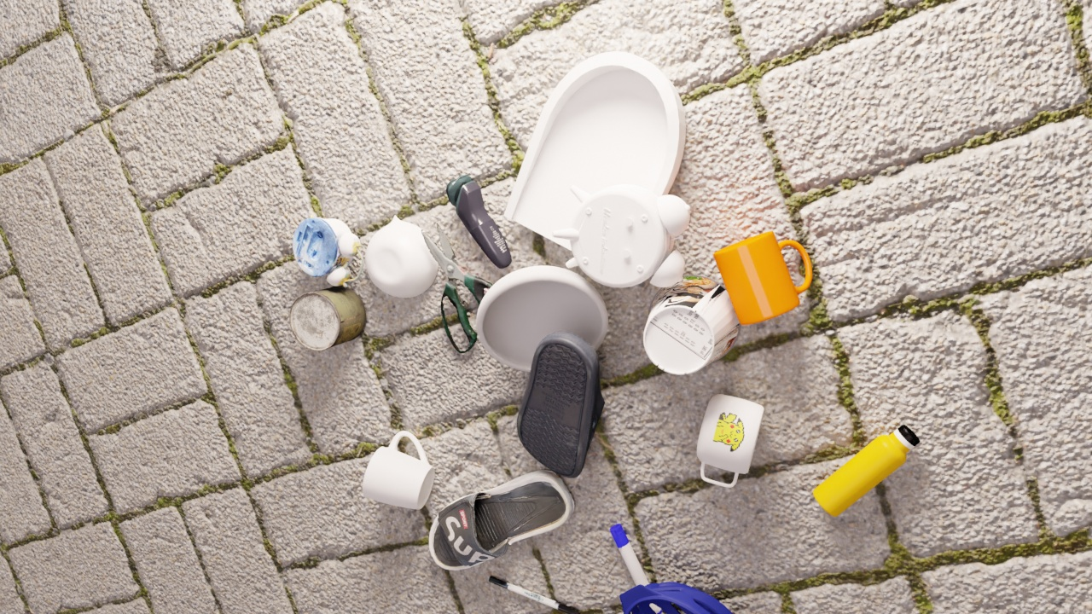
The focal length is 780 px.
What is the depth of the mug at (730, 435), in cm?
101.3
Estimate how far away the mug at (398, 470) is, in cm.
121.4
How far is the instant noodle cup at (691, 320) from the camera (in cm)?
99.3
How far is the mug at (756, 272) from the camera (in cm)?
97.5
